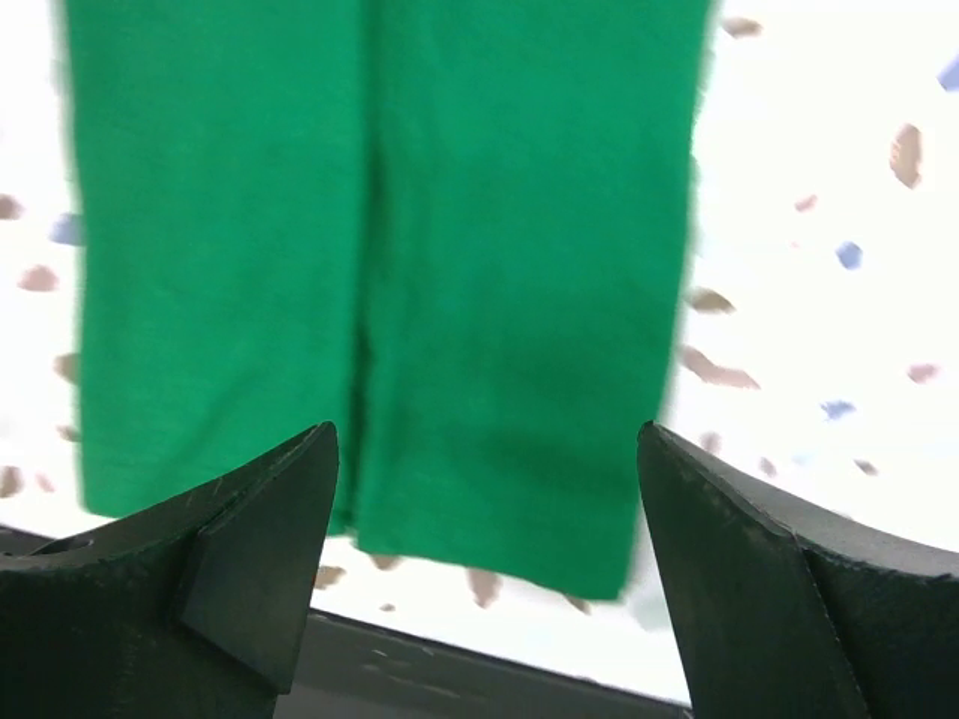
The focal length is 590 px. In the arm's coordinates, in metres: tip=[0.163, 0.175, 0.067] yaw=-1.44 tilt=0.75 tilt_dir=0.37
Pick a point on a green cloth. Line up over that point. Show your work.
Green cloth: at (387, 217)
Spot straight below the gripper: (522, 398)
Offset right in the image ≈ -0.046 m
Offset up in the image ≈ 0.060 m
Image right, in the arm's axes = (cos(yaw), sin(yaw)) = (cos(-1.44), sin(-1.44)) = (0.130, -0.991)
Image up, in the arm's axes = (-sin(yaw), cos(yaw)) = (0.991, 0.130)
Move = offset right × image right + offset up × image up = -0.046 × (0.130, -0.991) + 0.060 × (0.991, 0.130) = (0.053, 0.053) m
Target = tip + move = (0.163, 0.175) + (0.053, 0.053) = (0.216, 0.228) m
Distance to move = √(0.053² + 0.053²) = 0.075 m
Lined up before moving (within 0.02 m)? 0.075 ≥ 0.02, so no
